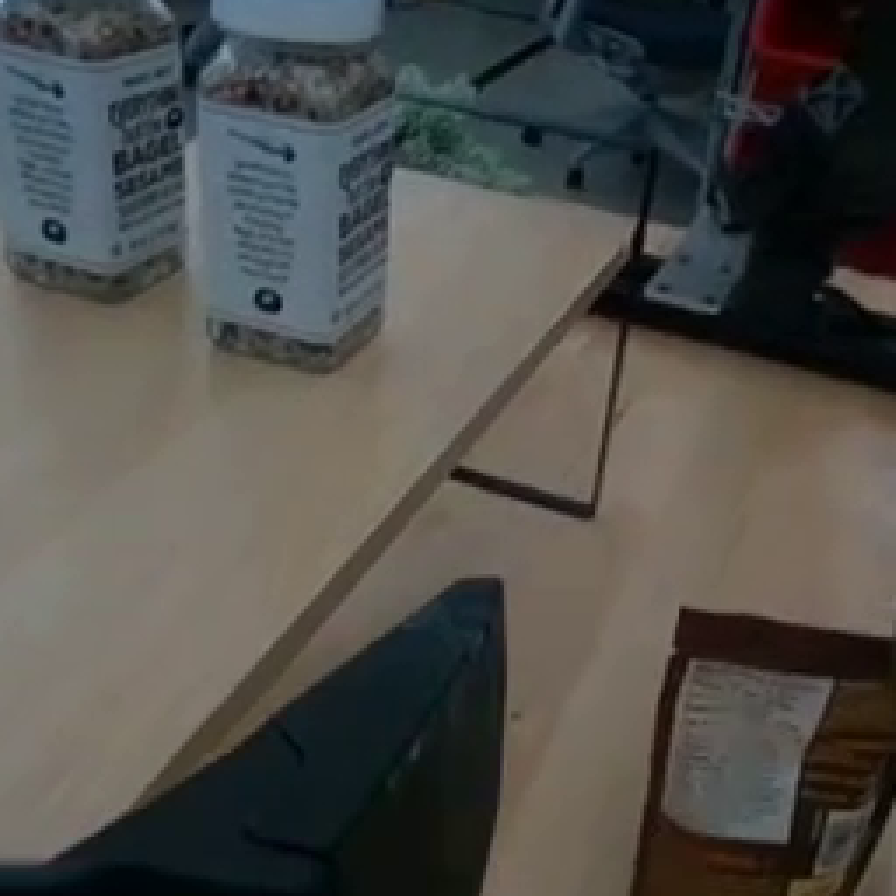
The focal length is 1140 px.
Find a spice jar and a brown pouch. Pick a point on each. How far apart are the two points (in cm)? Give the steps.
Spice jar: at (78, 22), depth ≈ 31.0 cm
Brown pouch: at (778, 761), depth ≈ 30.7 cm
Difference in the image plane ≈ 27.8 cm
Depth difference = 31.0 - 30.7 = 0.3 cm
Total distance = √(difference in the image plane² + depth difference²) = √(27.8² + 0.3²) = 27.8 cm
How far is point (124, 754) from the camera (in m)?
0.206
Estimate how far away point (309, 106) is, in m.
0.293
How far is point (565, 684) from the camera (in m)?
0.450
